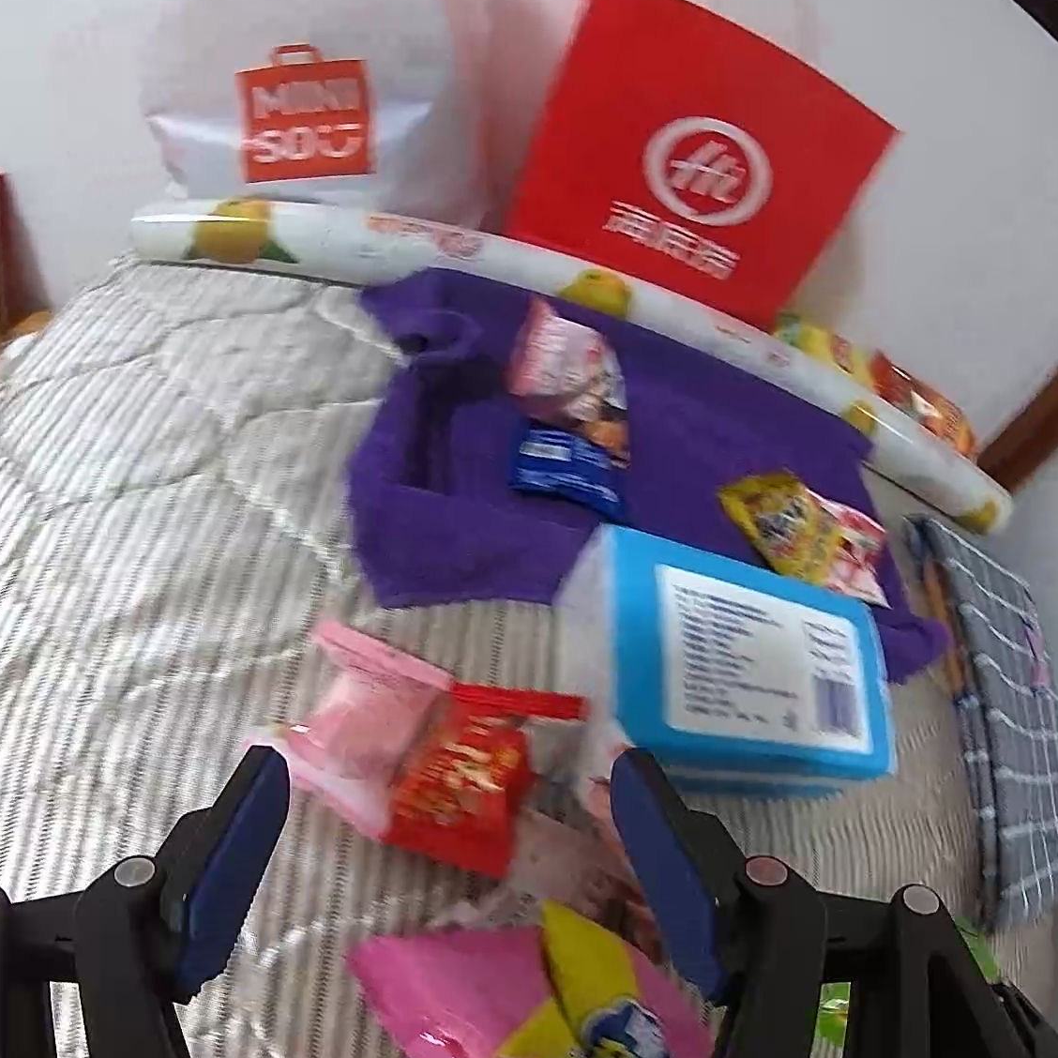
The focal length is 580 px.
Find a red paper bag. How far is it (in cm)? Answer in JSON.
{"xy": [696, 160], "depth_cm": 27.4}
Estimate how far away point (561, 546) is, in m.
0.236
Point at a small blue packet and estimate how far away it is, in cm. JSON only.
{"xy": [551, 461], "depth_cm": 28.3}
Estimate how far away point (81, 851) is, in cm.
16.5
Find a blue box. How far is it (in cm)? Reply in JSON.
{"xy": [748, 677], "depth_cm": 19.4}
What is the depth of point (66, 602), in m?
0.209
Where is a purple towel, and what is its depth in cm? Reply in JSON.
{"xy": [436, 512], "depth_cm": 22.4}
